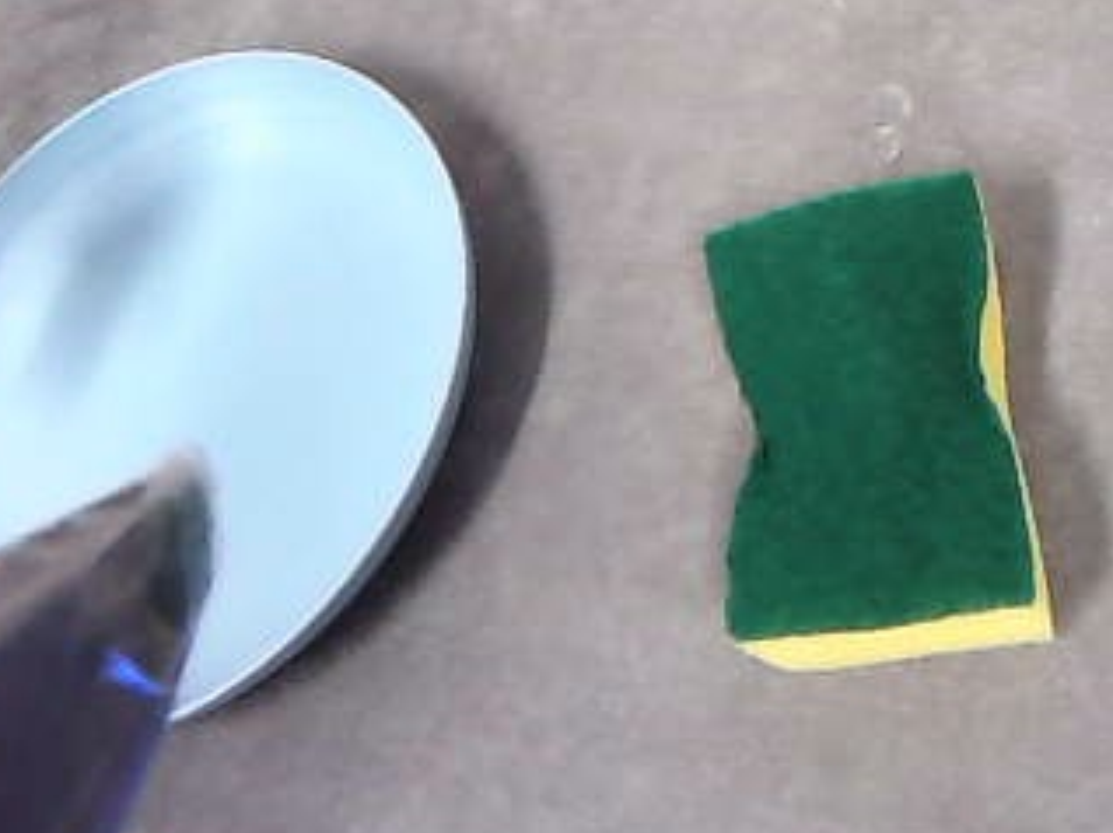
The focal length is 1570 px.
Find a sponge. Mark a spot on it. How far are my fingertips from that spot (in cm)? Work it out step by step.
Where the fingertips would meet: at (761, 506), depth: about 13.4 cm
Sponge: at (887, 530), depth: about 32.8 cm
Ahead = object depth - fingertip depth = 32.8 - 13.4 = 19.4 cm
Right of the fingertips: about 2.6 cm
Down from the fingertips: about 4.2 cm
Straight-line distance = sqrt(ahead^2 + right^2 + down^2) = sqrt(19.4^2 + 2.6^2 + 4.2^2) = 20.0 cm
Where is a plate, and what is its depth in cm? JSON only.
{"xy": [218, 267], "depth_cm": 45.2}
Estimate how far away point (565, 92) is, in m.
0.446
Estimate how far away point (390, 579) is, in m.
0.400
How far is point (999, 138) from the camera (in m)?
0.391
